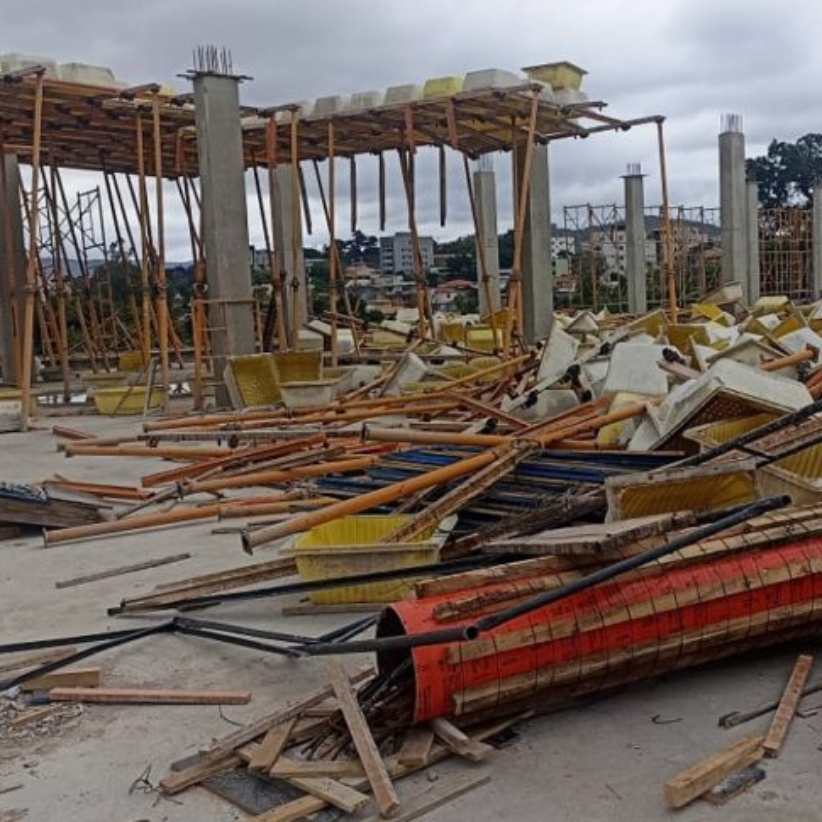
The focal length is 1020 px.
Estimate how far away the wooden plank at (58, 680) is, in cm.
425.4
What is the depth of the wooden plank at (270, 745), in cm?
351.4
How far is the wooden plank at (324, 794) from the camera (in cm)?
322.8
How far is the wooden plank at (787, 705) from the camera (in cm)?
368.4
